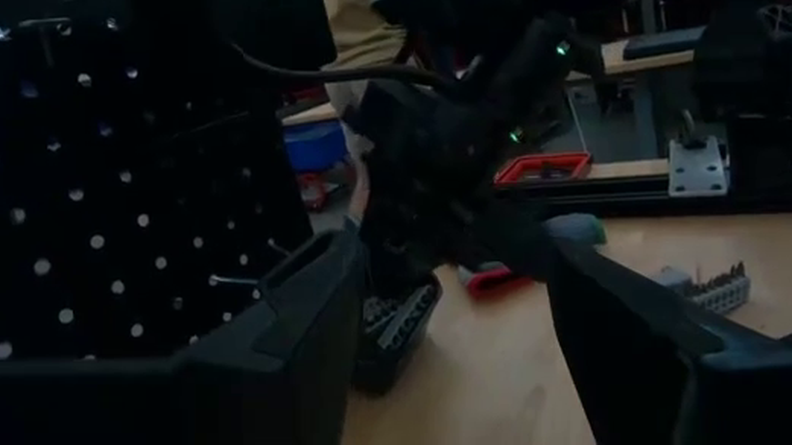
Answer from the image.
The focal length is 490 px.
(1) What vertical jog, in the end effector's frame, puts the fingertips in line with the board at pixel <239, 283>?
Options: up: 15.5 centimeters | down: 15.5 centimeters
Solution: down: 15.5 centimeters
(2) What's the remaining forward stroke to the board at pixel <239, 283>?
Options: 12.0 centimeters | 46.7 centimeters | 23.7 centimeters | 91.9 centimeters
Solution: 23.7 centimeters
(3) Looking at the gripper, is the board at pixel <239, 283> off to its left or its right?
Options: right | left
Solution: left
